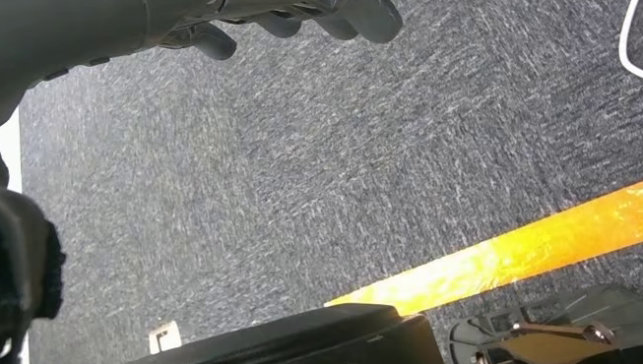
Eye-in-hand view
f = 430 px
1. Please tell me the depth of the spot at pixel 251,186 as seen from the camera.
Approximately 88.8 cm.
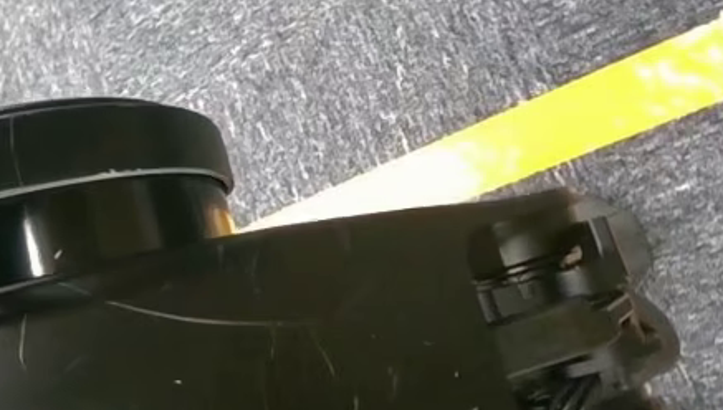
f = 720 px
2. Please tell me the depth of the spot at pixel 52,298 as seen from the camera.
Approximately 13.0 cm.
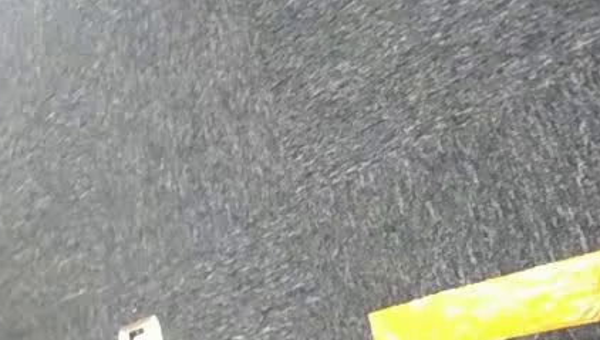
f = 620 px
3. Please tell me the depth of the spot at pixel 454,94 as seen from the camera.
Approximately 68.0 cm.
